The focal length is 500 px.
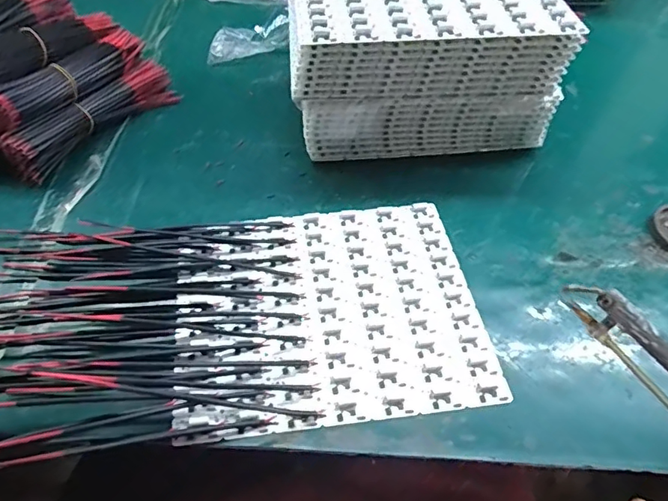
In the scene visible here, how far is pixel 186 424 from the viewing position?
1.131 ft

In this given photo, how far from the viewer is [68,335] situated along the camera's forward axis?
0.379 meters

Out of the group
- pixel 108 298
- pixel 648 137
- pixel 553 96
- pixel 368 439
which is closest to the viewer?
pixel 368 439

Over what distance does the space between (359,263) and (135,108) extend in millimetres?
315

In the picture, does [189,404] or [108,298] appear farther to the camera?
[108,298]

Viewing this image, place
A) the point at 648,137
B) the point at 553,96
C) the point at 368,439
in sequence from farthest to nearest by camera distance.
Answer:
1. the point at 648,137
2. the point at 553,96
3. the point at 368,439

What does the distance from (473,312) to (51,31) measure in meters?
0.512

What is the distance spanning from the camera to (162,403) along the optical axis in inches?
13.84

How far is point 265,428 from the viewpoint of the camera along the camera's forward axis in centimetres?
34.8

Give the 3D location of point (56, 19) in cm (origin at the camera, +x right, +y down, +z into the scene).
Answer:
(-31.5, -26.2, 53.6)

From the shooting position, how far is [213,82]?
604 millimetres

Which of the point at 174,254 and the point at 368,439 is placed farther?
the point at 174,254

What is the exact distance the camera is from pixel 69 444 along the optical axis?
0.329 m

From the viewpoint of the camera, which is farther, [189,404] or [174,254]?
[174,254]

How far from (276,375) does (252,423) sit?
0.039 meters

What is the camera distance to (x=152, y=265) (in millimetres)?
416

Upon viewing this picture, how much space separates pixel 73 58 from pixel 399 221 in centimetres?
37.5

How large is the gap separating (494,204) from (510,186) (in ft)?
0.113

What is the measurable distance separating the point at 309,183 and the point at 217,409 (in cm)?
24.0

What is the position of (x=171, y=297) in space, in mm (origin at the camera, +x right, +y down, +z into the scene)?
(-136, 39, 405)

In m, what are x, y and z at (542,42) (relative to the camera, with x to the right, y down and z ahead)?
(0.178, -0.179, 0.434)

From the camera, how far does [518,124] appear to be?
507mm

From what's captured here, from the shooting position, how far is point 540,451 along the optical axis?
1.156 ft
